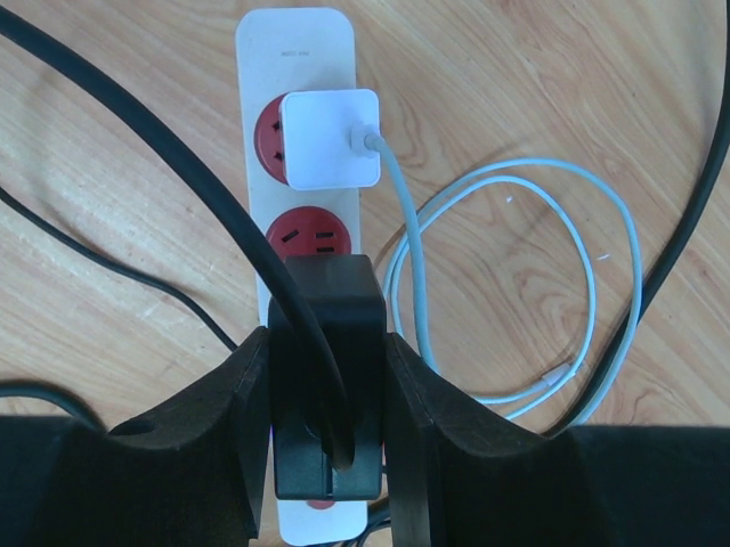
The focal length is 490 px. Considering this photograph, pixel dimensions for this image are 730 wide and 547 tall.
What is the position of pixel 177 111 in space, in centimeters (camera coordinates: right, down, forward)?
(-8.2, -7.1, 20.9)

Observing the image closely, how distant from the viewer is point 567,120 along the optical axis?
243 mm

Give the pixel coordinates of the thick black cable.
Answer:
(128, 114)

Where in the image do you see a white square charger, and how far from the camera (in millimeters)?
(329, 139), 164 millimeters

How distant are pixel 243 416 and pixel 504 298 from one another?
7.78 inches

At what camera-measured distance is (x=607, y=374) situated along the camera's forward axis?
0.923 ft

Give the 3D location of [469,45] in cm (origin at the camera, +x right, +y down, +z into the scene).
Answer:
(4.6, -10.3, 22.5)

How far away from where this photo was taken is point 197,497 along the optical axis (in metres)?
0.060

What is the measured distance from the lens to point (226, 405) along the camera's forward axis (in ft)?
0.284

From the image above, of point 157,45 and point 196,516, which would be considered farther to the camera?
point 157,45

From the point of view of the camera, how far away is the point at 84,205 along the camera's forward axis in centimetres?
21.2

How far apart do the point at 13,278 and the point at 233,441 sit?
19.4 centimetres

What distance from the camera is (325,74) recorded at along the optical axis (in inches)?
7.49

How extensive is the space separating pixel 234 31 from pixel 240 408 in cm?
17.6

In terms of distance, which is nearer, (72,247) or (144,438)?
(144,438)

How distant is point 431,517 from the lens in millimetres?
73

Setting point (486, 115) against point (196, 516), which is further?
point (486, 115)

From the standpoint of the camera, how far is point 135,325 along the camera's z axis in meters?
0.231

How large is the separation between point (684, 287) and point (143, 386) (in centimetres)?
29.5

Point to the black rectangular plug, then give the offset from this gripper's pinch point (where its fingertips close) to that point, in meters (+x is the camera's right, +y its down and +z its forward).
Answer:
(327, 302), offset (0.001, -0.013, -0.023)
